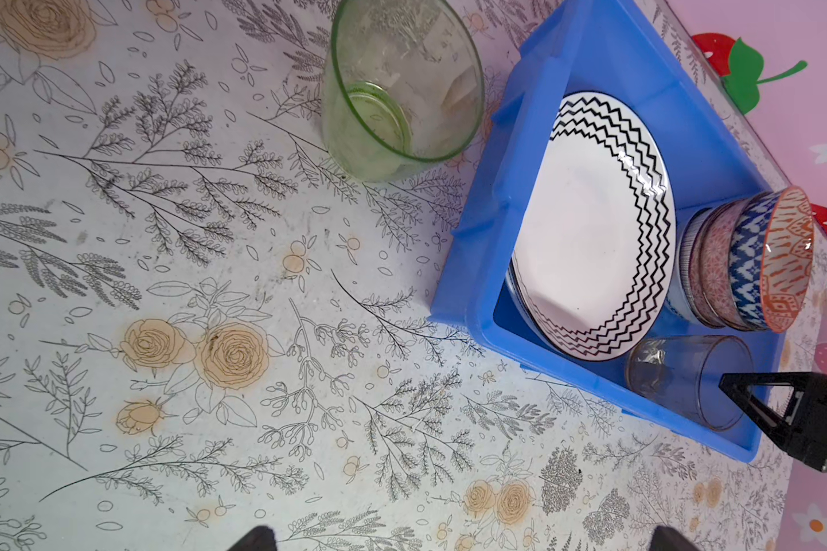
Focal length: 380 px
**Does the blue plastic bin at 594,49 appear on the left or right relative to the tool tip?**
Should be right.

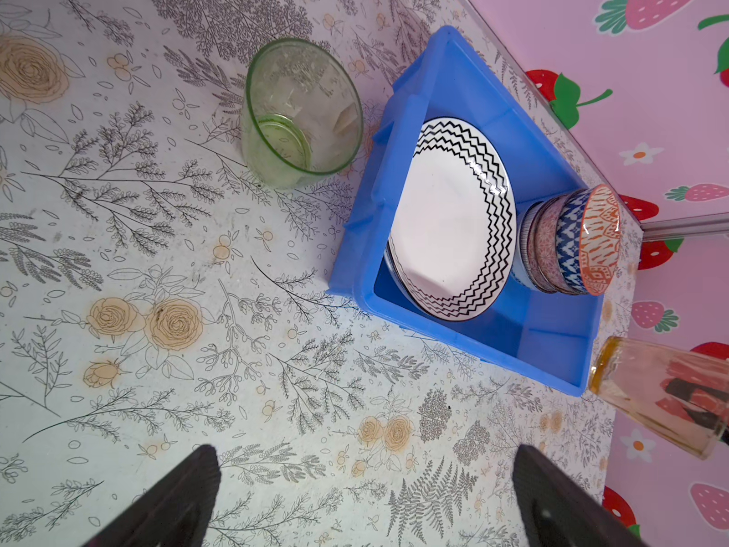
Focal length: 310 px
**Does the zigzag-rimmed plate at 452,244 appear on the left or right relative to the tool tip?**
Should be right.

